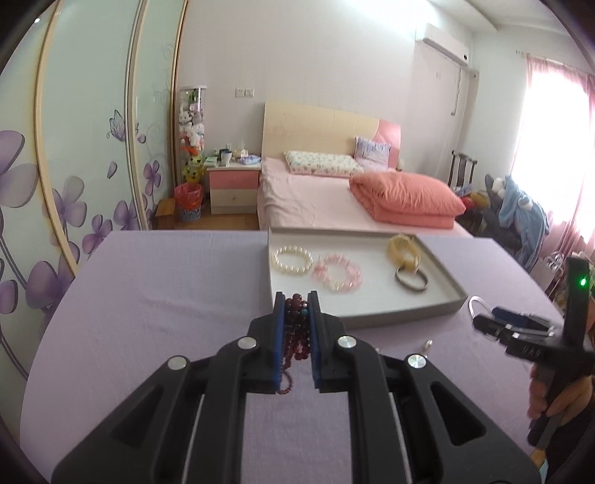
Between the grey tray @ (390, 318) and the spot at (302, 155), the distance is 187 centimeters.
Between the spot at (358, 169) and the spot at (175, 120), the distance is 172 centimeters.
Between the spot at (326, 336) and the spot at (308, 226), the distance is 105 centimeters.
Between the spot at (158, 145) and the spot at (200, 66), the distance is 86 centimeters.
The range from the camera to the grey tray @ (390, 318) is 28 centimeters.
Of the spot at (200, 66) and the spot at (326, 336), the one nearer the lens is the spot at (326, 336).
The camera is separated from the spot at (175, 120) by 166 centimeters.
